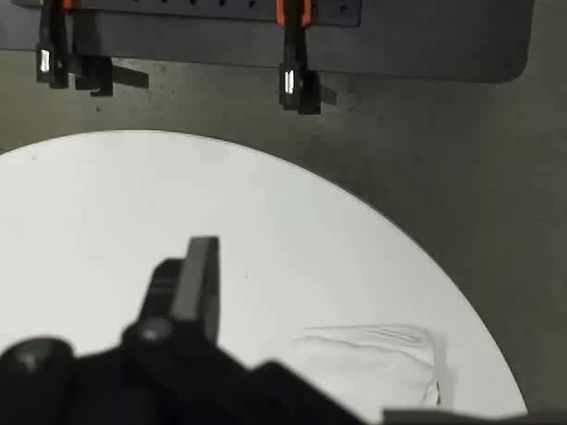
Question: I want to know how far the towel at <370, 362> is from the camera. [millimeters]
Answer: 742 millimeters

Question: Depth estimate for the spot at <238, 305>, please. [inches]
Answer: 30.4 inches

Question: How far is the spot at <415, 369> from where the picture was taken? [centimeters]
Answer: 73.2 centimeters

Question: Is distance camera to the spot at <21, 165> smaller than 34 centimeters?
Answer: Nope

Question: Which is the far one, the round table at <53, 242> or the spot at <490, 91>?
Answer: The spot at <490, 91>

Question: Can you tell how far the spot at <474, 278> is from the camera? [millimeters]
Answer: 1486 millimeters

